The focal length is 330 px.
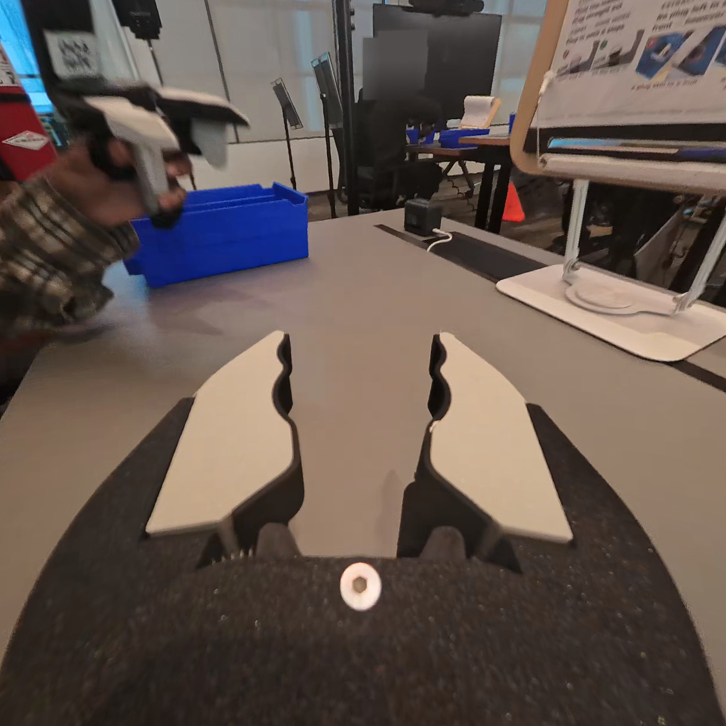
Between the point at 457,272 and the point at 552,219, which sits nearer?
the point at 457,272

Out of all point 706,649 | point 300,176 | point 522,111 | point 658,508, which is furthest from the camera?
point 300,176

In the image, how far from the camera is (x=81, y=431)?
0.918 feet

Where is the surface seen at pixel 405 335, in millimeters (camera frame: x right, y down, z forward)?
(50, -33, 379)

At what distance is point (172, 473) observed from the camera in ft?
0.229

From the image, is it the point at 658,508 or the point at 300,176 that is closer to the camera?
the point at 658,508

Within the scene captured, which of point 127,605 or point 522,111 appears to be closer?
point 127,605

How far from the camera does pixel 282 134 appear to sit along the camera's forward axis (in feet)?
15.006

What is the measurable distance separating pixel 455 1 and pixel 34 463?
514.3 cm

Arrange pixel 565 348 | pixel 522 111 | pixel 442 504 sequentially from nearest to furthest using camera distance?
pixel 442 504
pixel 565 348
pixel 522 111

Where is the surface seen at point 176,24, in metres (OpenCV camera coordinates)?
(-2.075, -3.794, 3.632)

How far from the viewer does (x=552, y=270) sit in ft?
1.660

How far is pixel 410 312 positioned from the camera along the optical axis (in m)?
0.421

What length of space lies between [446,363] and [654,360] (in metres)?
0.340

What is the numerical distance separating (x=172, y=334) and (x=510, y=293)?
439 millimetres

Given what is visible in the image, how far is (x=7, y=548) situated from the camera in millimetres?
204

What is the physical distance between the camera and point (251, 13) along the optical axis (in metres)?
3.834

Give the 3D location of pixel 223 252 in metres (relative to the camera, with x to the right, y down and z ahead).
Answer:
(-0.224, -0.181, 0.531)

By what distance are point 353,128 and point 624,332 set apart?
129.0 cm

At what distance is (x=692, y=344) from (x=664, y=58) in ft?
0.864

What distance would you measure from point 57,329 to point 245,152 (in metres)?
5.115

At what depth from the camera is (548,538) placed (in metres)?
0.060

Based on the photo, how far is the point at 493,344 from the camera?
35.8 centimetres
